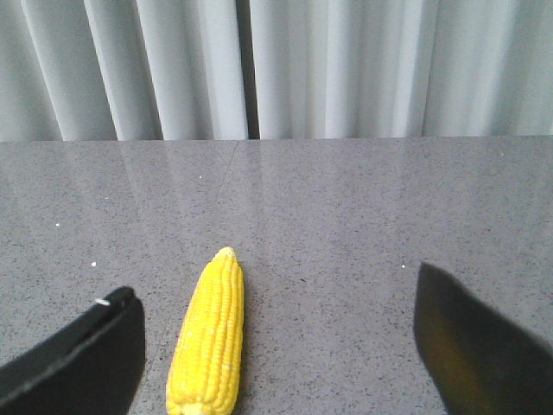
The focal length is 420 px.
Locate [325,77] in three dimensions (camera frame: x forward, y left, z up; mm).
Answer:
(704, -85, 198)

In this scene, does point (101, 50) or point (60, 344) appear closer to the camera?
point (60, 344)

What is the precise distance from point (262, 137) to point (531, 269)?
47.2 cm

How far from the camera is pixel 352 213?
0.541 m

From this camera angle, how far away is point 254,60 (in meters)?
0.702

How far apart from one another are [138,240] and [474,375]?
1.533ft

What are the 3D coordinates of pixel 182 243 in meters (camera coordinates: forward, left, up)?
(0.501, 0.107, -0.054)

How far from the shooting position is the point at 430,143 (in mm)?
707

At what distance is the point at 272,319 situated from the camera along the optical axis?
0.394 m

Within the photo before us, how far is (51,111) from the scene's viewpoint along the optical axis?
2.571 feet

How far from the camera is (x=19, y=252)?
49.8cm

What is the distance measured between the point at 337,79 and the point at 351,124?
87 mm

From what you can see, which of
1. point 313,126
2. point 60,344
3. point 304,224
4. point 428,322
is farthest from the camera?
point 313,126

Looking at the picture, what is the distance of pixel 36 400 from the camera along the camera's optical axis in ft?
0.224

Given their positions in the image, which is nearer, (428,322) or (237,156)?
(428,322)

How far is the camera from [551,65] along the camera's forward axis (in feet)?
2.163

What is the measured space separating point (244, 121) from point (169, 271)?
370 mm

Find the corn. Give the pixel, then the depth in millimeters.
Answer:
[209, 335], 321 millimeters
